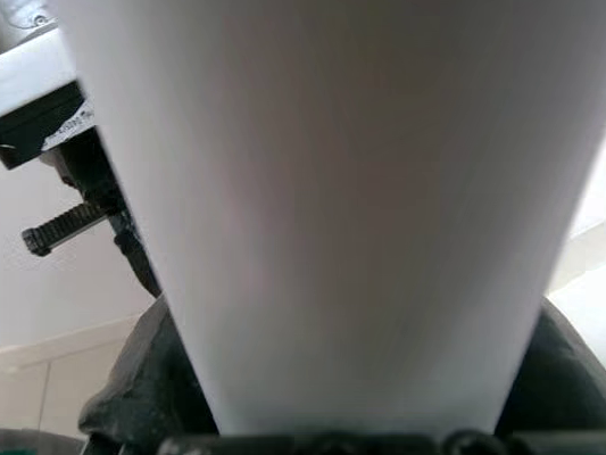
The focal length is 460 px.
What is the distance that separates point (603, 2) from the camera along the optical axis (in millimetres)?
42

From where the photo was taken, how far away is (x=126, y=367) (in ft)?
0.214

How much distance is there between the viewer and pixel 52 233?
0.532 ft

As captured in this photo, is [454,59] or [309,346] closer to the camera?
[454,59]

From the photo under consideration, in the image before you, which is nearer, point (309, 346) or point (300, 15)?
point (300, 15)

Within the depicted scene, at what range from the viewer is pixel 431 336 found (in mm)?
63

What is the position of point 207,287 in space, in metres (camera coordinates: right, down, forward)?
(-0.013, 0.008, 0.062)

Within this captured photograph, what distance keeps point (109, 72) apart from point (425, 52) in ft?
0.110

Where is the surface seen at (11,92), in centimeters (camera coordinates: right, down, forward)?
(-7.0, -3.3, 10.8)

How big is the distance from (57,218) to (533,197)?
15.8 centimetres

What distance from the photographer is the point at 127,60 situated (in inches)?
1.88

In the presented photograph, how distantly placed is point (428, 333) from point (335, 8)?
4.3 centimetres

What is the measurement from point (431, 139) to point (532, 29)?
0.043ft

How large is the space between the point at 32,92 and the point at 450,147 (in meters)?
0.106

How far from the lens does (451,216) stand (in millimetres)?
52

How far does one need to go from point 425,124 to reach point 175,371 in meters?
0.048

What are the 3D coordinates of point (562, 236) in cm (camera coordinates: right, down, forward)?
(3.5, 0.1, 6.2)

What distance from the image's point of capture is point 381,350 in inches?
2.50

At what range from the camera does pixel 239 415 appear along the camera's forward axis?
0.218ft

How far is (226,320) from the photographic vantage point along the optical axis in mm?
64
